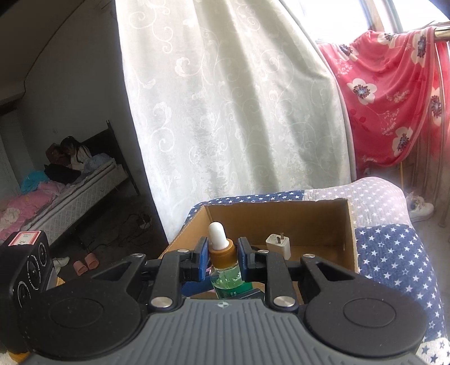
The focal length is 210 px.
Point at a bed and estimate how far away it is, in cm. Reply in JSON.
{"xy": [71, 191], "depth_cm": 158.1}
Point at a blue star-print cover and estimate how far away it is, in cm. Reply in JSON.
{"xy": [393, 246], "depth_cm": 29.6}
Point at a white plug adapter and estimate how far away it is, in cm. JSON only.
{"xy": [278, 244], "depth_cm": 36.5}
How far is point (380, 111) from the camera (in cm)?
93.3
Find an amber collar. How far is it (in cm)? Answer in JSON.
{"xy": [222, 251], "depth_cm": 12.7}
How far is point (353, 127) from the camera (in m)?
1.140
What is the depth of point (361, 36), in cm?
90.2
